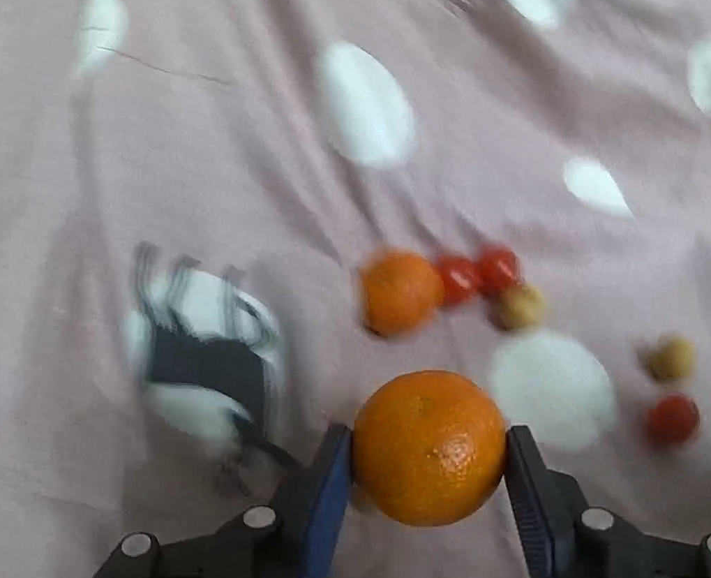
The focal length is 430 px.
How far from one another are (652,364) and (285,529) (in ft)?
0.700

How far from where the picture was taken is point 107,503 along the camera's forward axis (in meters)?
0.132

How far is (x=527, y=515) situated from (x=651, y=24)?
1.156 feet

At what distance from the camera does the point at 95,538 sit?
0.394ft

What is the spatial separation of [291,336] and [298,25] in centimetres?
17.0

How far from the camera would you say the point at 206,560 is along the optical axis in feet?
0.206

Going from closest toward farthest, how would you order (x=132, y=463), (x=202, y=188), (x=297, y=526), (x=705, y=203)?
(x=297, y=526)
(x=132, y=463)
(x=202, y=188)
(x=705, y=203)

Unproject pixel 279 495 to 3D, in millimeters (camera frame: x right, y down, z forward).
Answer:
(-18, 45, 87)

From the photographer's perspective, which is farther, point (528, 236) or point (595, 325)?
point (528, 236)

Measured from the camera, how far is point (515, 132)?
0.897 ft

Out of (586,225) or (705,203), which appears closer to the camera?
(586,225)

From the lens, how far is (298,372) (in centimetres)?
16.0

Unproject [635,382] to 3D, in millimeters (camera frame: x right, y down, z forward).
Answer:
(150, 49, 190)

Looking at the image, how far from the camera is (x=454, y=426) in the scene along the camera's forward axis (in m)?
0.101

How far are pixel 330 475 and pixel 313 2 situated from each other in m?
0.237

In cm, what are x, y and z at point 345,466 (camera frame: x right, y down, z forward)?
(-0.4, 4.6, 10.4)

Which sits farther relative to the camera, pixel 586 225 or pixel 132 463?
pixel 586 225

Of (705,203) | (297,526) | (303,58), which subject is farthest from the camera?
(705,203)

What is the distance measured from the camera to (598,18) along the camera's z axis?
0.745 feet

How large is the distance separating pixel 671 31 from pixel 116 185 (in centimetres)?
39.2

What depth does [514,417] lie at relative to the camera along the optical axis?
0.591 ft

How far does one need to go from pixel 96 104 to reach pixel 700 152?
468mm

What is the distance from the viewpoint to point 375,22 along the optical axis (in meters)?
0.225
